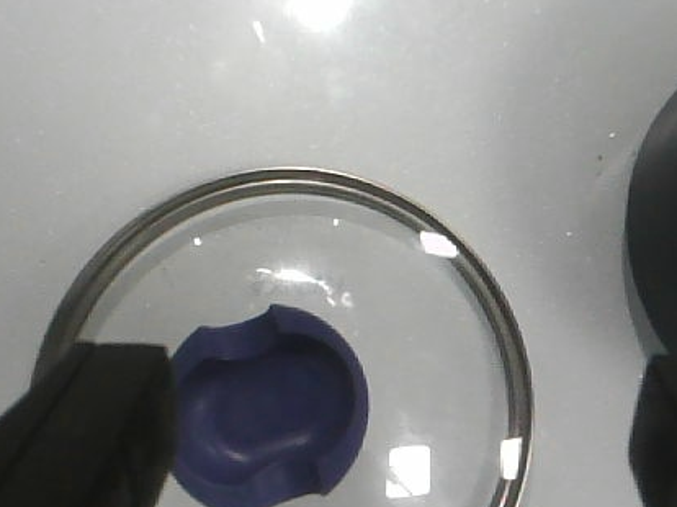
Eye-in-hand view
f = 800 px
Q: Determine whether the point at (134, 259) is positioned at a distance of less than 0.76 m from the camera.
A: yes
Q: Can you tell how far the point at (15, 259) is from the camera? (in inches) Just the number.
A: 12.3
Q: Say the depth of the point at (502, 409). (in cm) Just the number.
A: 28.7
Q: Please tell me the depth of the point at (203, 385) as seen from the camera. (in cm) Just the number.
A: 24.1
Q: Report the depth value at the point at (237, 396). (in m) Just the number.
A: 0.240
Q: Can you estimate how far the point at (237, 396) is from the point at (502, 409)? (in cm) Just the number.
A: 10.1
